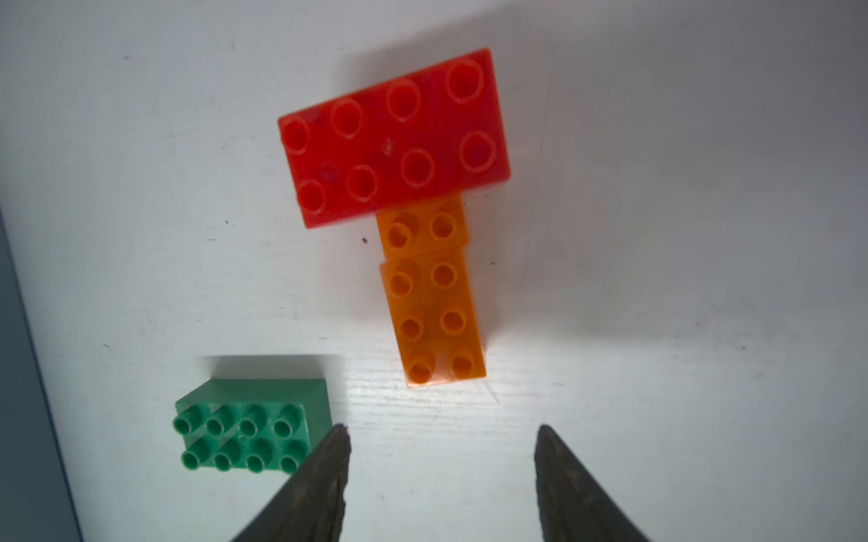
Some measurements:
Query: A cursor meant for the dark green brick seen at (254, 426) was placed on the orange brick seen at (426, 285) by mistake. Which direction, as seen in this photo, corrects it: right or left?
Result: Left
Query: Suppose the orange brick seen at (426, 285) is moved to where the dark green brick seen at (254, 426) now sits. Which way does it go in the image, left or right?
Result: Left
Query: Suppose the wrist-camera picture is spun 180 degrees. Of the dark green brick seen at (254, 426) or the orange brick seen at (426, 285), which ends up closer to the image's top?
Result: The dark green brick
